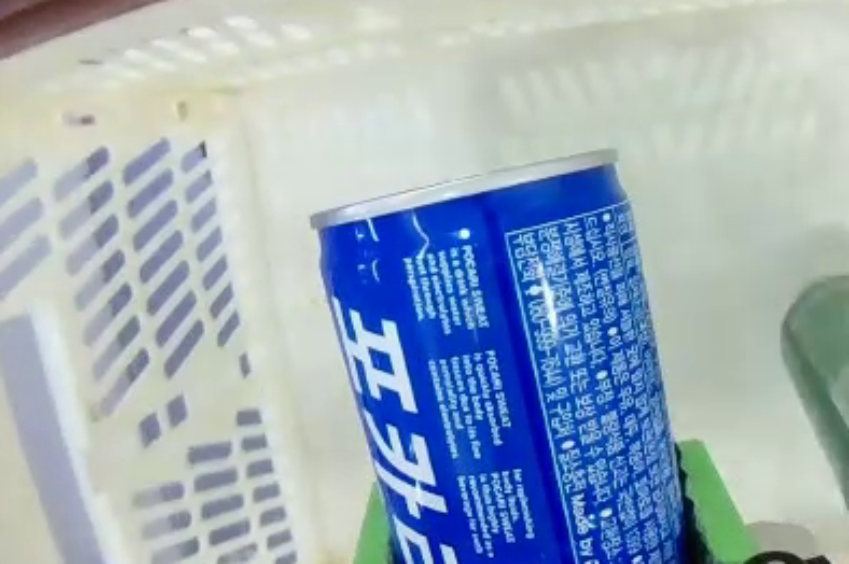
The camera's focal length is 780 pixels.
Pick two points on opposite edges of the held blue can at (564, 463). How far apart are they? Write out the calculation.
Physical span ≈ 4.9 cm
Endpoints: (386, 501), (673, 441)
Apparent span = √((673 − 386)² + (501 − 441)²) = 293 px
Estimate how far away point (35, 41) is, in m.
0.12
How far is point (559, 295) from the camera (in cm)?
11.3
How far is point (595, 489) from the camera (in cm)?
11.7
